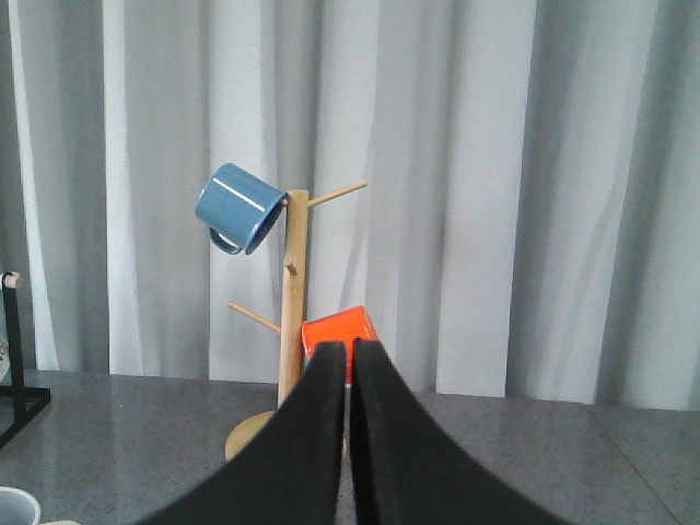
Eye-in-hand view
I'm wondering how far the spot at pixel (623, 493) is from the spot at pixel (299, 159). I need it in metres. My estimate is 0.524 m.
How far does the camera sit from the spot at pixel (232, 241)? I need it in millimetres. The depth is 542 mm.
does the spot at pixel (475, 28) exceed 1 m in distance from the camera no
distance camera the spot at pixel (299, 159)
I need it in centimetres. 69.6 cm, roughly.
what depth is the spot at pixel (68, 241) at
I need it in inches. Close to 28.7 in.
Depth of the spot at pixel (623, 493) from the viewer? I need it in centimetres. About 56.0 cm from the camera.
